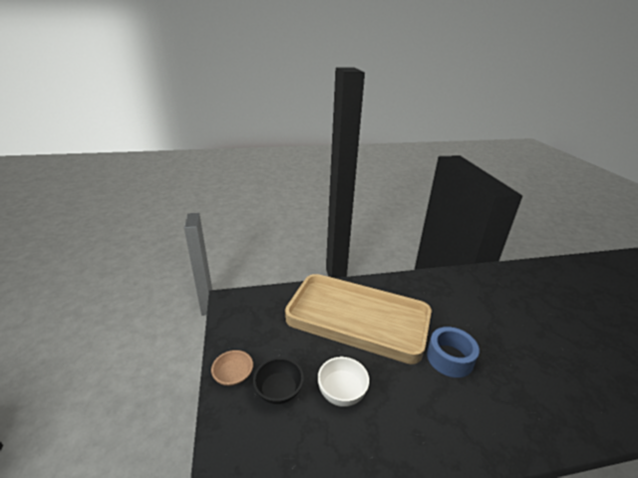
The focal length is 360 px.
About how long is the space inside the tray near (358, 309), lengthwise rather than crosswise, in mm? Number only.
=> 323
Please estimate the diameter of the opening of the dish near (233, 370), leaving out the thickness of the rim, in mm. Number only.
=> 78
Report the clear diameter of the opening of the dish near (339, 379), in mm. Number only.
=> 96
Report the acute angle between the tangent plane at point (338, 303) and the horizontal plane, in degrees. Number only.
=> 0
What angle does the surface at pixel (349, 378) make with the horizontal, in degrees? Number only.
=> 1
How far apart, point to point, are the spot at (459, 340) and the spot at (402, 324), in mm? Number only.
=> 134
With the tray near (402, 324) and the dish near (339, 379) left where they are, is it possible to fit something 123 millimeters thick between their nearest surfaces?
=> no
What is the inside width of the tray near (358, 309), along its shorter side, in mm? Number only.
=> 168
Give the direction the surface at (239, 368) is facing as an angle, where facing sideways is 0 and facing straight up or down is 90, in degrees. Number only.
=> 90
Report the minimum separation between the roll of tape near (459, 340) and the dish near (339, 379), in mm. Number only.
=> 162
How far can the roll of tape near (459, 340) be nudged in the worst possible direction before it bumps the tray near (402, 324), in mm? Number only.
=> 9
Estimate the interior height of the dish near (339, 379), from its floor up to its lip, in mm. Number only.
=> 30
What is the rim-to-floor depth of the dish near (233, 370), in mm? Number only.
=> 16
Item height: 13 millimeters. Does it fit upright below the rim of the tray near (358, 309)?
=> yes
